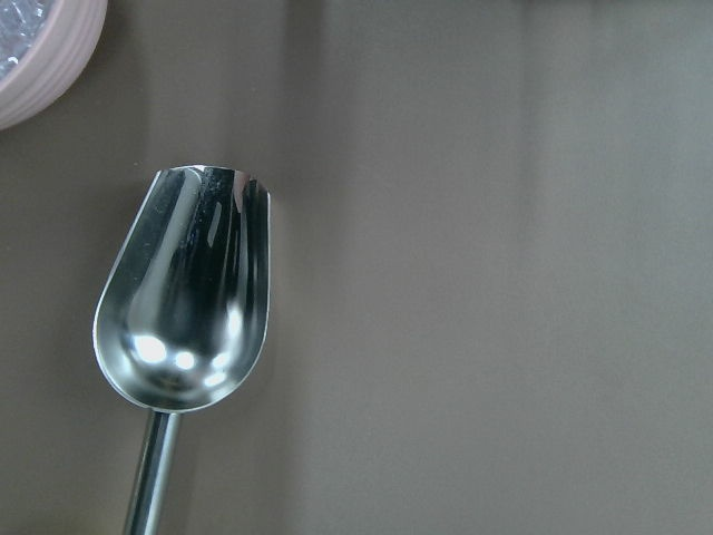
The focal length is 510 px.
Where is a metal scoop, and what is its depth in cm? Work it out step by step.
Pixel: (182, 317)
Opposite edges: (94, 317), (244, 377)
Size in pixels = sqrt((244 - 94)**2 + (377 - 317)**2) = 162 px
True size ~ 9.2 cm
Distance = focal length * true size / size in pixels = 510 * 9.2 / 162 = 29.0 cm
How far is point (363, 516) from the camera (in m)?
0.34
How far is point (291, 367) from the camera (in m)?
0.33
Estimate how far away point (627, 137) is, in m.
0.32
